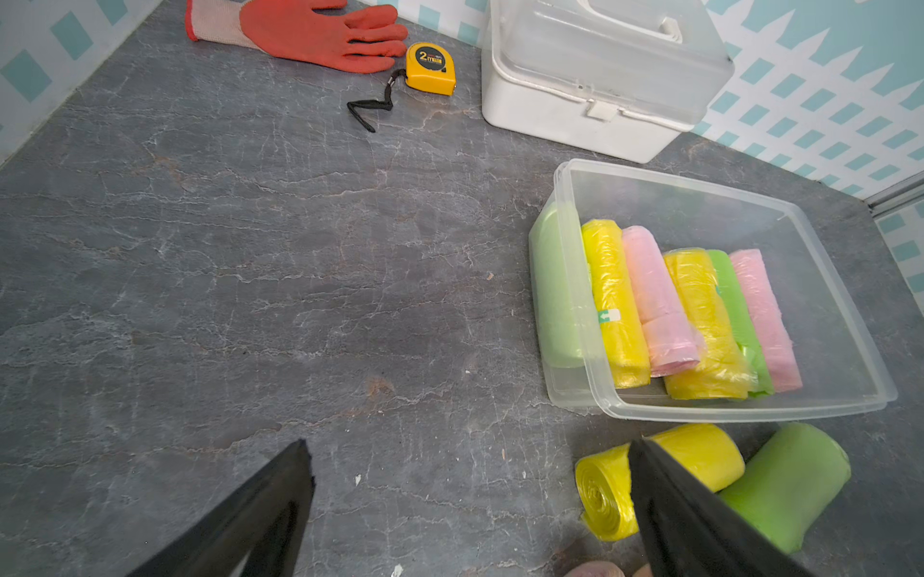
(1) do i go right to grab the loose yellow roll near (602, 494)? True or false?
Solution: true
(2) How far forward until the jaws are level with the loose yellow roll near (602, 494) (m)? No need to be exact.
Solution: 0.08
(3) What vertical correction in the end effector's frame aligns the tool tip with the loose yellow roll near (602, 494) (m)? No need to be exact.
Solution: 0.15 down
